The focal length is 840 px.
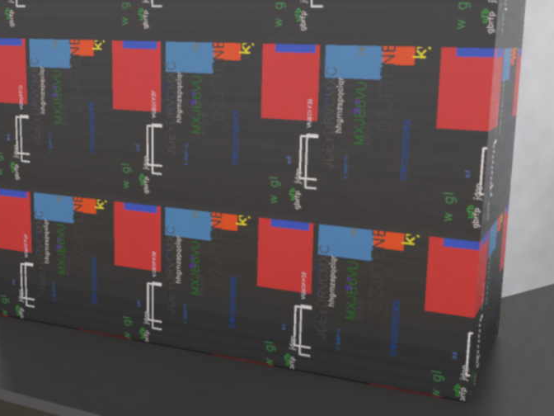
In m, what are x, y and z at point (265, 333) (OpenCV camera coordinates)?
(-0.003, 0.038, 0.255)

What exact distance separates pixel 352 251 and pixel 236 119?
0.169 feet

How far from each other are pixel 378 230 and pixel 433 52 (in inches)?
2.00

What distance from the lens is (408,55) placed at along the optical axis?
0.736 ft

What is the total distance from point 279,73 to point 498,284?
0.102 metres

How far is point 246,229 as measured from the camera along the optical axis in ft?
0.824

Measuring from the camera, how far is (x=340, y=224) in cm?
24.0

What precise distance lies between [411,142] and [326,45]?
1.41 inches

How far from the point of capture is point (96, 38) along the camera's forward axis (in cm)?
25.9

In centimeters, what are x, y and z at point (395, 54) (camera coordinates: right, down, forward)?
(3.2, -4.1, 22.6)

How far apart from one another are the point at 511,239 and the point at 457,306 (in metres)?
0.111

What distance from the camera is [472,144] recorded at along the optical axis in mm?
222

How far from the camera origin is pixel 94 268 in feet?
0.901

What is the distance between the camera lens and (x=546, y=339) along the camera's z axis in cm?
28.9

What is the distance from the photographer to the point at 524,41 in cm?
31.7

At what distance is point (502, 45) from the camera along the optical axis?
0.229m

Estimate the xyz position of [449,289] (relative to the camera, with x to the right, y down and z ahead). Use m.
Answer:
(0.047, 0.022, 0.231)

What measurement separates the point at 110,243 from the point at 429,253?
104 mm
